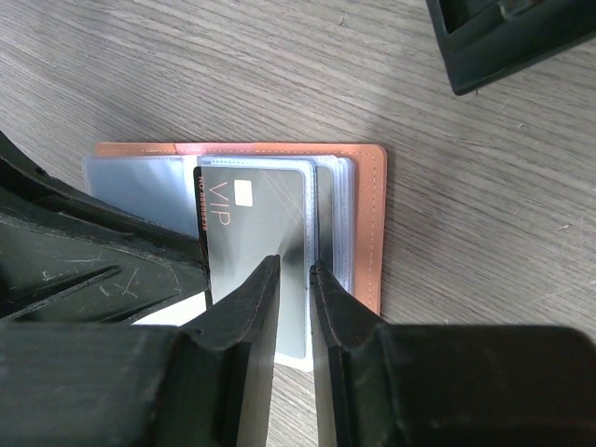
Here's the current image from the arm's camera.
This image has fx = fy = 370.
Seen from the camera, of the spot at (328,248) and the spot at (510,216) the further one is the spot at (328,248).
The distance separating the spot at (278,409) and the spot at (27,334) is roughly 19.1 cm.
Between the spot at (27,334) and the spot at (5,223), the one more in the foreground is the spot at (27,334).
